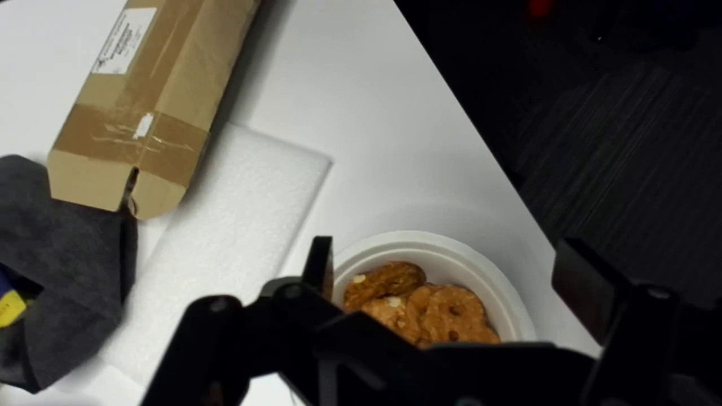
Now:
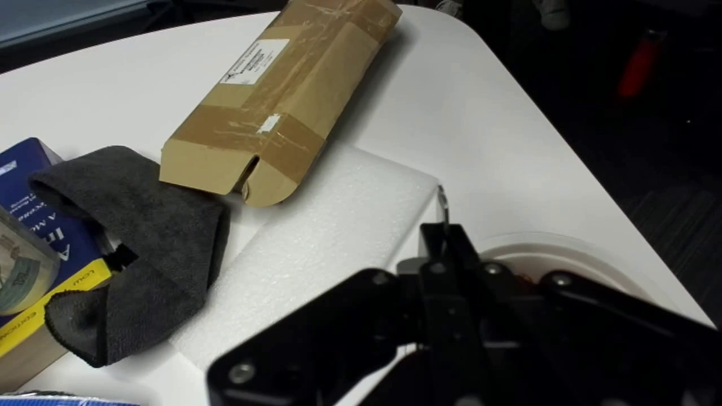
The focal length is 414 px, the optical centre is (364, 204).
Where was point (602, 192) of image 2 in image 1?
[489, 152]
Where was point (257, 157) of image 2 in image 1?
[136, 168]
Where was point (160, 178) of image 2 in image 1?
[52, 195]
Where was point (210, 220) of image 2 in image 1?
[110, 234]
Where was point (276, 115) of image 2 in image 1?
[149, 115]
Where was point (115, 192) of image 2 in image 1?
[6, 223]
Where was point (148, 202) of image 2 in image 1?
[44, 225]
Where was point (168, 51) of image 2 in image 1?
[41, 20]
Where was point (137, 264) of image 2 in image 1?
[47, 294]
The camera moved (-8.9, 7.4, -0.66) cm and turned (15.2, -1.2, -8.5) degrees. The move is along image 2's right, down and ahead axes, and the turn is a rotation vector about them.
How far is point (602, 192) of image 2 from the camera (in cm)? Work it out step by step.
Match in image 1: (489, 152)
Lens distortion: small
Without the rotation = (489, 152) rotated by (-15.2, 1.2, 8.5) degrees = (498, 282)
Shift in x = 498 - 602 = -104 px
Pixels from centre = 498 - 364 = 134 px
Depth = (focal length * move right - pixels from centre * move ahead) / shift = (414 * (-8.9) - 134 * (-0.66)) / (-104) = (-3684.6 - (-88.44)) / (-104) = -3596.16 / (-104) = 34.6 cm
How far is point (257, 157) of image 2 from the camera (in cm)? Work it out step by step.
Match in image 1: (136, 168)
Lens distortion: small
Without the rotation = (136, 168) rotated by (-15.2, 1.2, 8.5) degrees = (146, 245)
Shift in x = 146 - 257 = -111 px
Pixels from centre = 146 - 364 = -218 px
Depth = (focal length * move right - pixels from centre * move ahead) / shift = (414 * (-8.9) - (-218) * (-0.66)) / (-111) = (-3684.6 - 143.88) / (-111) = -3828.48 / (-111) = 34.5 cm
